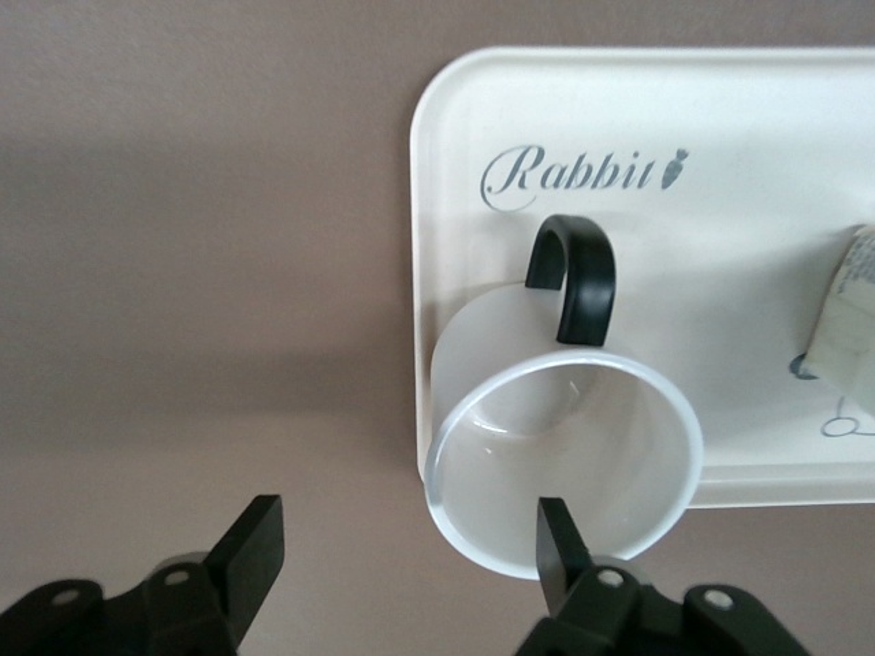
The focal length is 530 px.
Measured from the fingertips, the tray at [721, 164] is 7.7 inches away.
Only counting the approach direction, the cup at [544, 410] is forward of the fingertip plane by 4.2 inches.
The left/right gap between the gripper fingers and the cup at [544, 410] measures 2.5 inches to the right.
